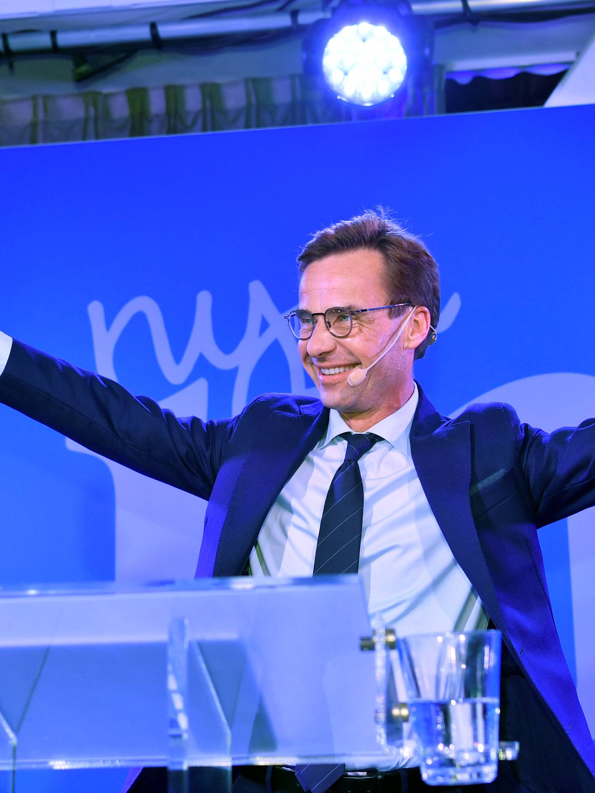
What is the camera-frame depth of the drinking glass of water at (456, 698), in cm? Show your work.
Opposite edges: (449, 632), (449, 784)
Actual size parallel to the image plane ≈ 19.4 cm
Size in pixels = 784 - 632 = 152 px
Focal length ≈ 1010 px
Depth = focal length * actual size / size in pixels = 1010 * 19.4 / 152 = 128.9 cm
